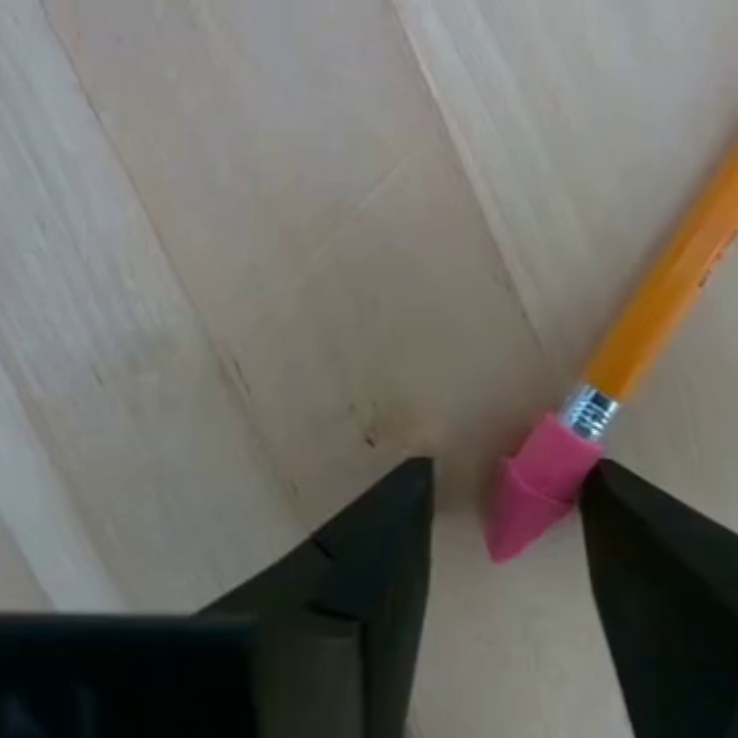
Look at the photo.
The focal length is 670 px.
Centering the tool tip on the long orange wooden pencil at pixel column 720, row 216 calls for a sideways translation of 2.7 cm to the right.
